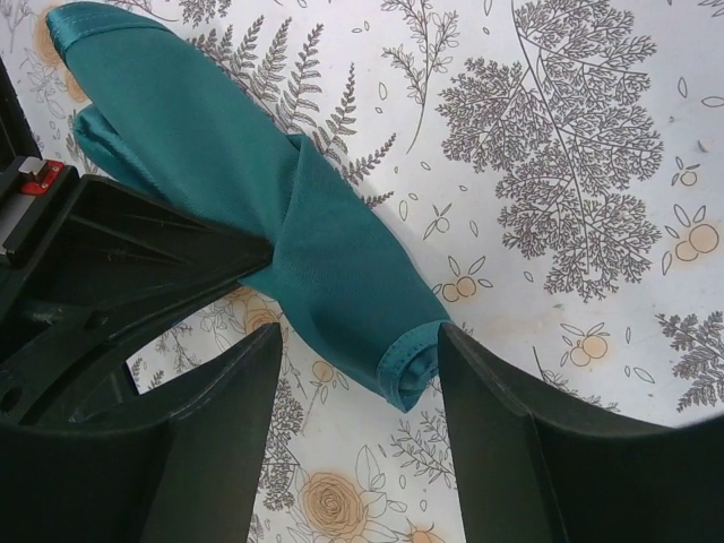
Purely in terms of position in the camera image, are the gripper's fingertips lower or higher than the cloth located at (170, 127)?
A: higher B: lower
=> B
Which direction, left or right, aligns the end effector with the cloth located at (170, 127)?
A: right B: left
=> B
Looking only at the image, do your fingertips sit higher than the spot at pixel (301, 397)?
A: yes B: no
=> A
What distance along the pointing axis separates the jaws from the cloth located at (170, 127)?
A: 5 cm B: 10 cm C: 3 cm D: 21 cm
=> B
